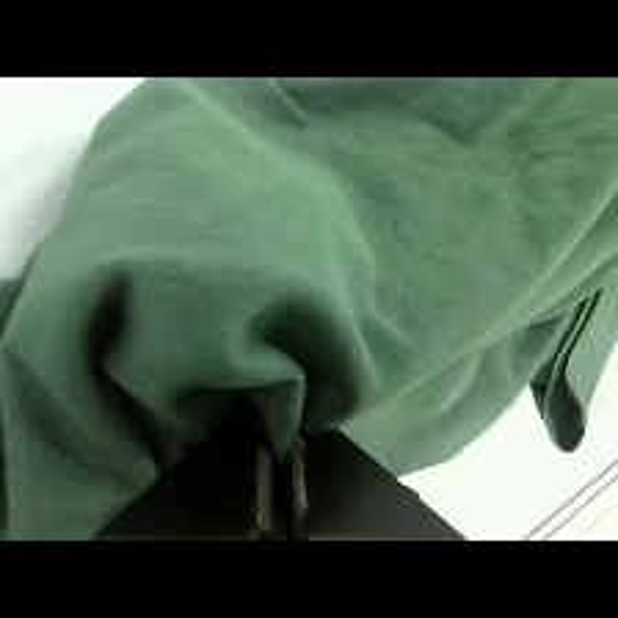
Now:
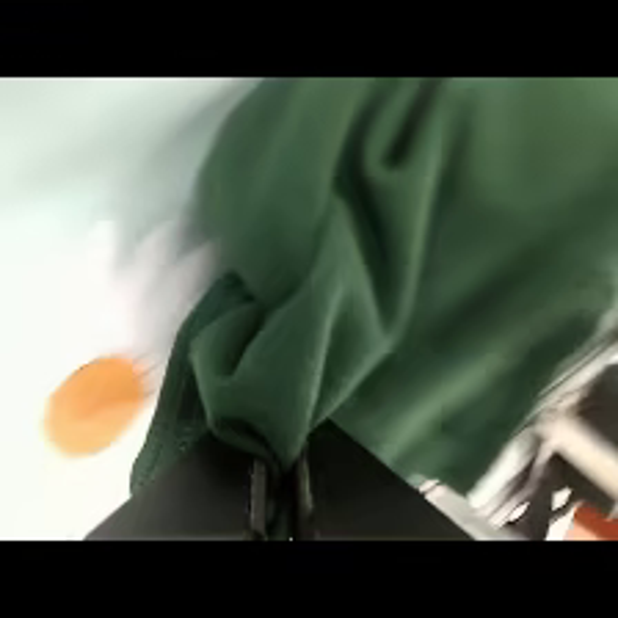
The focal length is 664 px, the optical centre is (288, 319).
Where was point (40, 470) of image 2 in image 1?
out of view
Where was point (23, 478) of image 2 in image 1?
out of view
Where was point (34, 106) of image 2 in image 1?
out of view
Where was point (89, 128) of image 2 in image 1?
out of view
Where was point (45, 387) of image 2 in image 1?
out of view
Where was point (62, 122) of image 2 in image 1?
out of view
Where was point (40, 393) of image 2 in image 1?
out of view
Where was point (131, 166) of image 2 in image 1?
out of view
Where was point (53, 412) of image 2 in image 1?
out of view
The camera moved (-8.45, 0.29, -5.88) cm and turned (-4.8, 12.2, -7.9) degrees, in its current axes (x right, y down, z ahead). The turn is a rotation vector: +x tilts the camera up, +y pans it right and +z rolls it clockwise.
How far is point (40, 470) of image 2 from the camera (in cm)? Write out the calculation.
Match in image 1: out of view, so can't triangulate
Estimated depth ~ 21.3 cm
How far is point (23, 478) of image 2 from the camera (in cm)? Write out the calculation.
Match in image 1: out of view, so can't triangulate
Estimated depth ~ 21.0 cm
